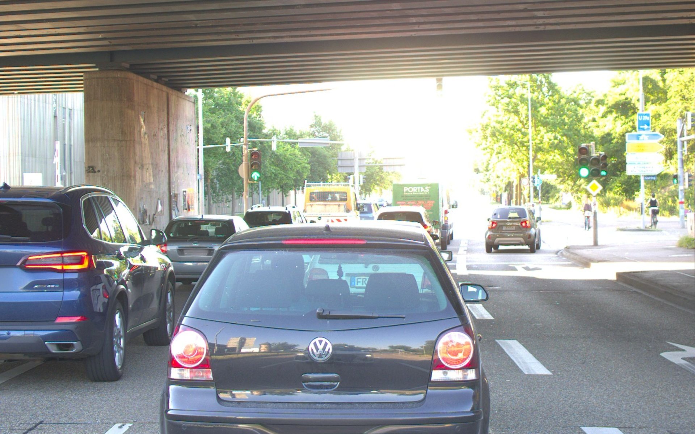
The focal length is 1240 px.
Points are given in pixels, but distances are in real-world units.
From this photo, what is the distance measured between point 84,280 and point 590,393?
4.39 meters

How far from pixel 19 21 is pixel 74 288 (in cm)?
1427

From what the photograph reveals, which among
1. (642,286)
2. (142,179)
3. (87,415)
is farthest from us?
(142,179)

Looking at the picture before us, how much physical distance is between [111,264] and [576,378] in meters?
4.38

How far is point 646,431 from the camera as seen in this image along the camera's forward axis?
871 cm

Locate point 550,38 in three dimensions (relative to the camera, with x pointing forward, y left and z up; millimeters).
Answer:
(28161, -4647, 3926)

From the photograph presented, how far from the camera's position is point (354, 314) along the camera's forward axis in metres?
5.66

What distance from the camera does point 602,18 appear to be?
957 inches

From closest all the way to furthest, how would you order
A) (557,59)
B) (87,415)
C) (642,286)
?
1. (87,415)
2. (642,286)
3. (557,59)

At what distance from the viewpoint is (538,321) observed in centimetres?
1734

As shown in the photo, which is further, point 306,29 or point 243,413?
point 306,29

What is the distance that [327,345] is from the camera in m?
5.59

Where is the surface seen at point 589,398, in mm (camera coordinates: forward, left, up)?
(10198, -2008, -1515)

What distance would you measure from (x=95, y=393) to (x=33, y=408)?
0.90 metres

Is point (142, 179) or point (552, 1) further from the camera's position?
point (142, 179)

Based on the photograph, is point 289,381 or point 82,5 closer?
point 289,381

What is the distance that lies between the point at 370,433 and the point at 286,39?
21663 millimetres

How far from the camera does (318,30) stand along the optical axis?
25.5 metres

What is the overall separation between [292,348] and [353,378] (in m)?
0.31

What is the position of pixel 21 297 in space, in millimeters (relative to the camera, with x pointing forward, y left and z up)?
(9851, 2571, -668)

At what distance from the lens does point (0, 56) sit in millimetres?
28693

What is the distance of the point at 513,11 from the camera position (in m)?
23.3

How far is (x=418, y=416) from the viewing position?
5.58 m
